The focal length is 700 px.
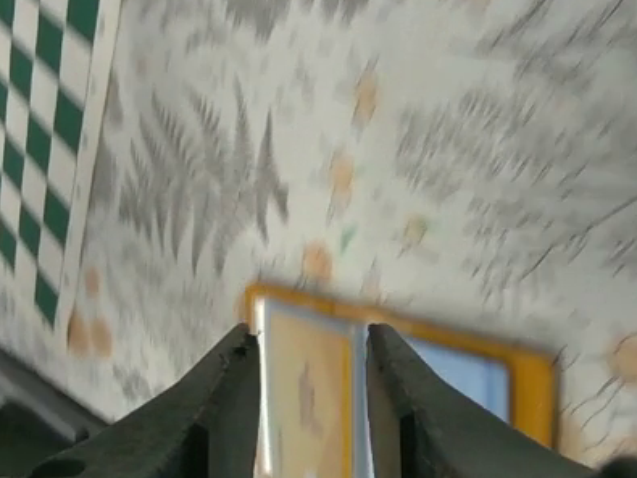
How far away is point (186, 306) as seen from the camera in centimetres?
38.9

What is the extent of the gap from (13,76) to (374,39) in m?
0.337

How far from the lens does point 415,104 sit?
25.6 centimetres

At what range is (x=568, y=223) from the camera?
0.221 metres

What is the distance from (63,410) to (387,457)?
0.480m

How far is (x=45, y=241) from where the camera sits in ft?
1.656

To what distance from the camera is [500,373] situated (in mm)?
233

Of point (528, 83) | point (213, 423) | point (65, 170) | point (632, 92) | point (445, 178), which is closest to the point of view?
point (213, 423)

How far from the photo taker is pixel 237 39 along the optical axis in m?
0.320

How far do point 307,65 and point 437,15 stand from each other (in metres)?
0.067

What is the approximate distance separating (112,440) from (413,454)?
3.6 cm

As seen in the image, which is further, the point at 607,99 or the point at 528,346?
the point at 528,346

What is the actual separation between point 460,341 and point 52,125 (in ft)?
1.094

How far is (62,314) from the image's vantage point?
508 millimetres

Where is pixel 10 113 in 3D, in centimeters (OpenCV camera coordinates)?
(-22.7, -9.2, 51.2)

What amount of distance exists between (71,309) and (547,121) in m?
0.380

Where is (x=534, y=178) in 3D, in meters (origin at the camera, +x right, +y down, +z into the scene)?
(0.070, -0.020, 0.227)

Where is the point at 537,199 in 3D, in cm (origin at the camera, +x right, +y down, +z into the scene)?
(7.1, -1.3, 22.7)

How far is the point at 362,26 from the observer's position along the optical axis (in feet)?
0.876

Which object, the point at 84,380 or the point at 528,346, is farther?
the point at 84,380

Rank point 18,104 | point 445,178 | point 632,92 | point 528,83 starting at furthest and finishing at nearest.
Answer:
point 18,104, point 445,178, point 528,83, point 632,92

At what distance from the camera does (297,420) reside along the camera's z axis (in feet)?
1.036

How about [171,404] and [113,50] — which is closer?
[171,404]
